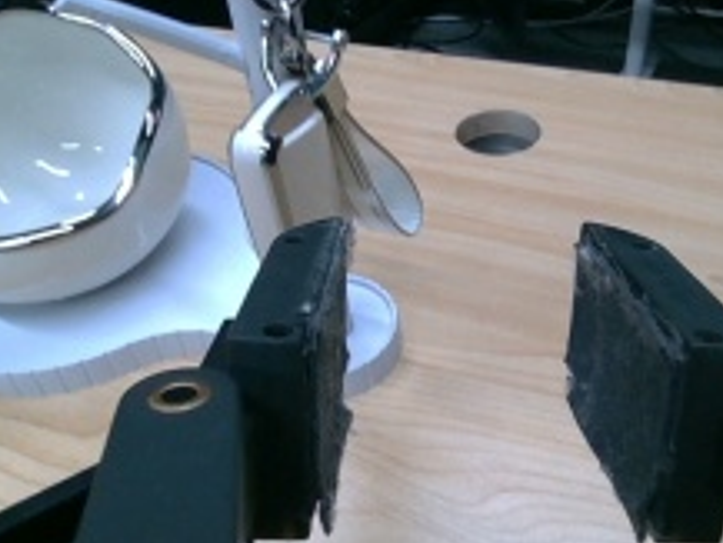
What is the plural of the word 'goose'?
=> Geese
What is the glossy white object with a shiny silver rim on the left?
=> It looks like a bowl.
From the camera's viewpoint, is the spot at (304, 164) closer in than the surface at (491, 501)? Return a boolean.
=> true
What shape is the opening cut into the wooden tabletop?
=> Round
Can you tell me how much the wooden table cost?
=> I can't tell what the table cost just from looking at it.
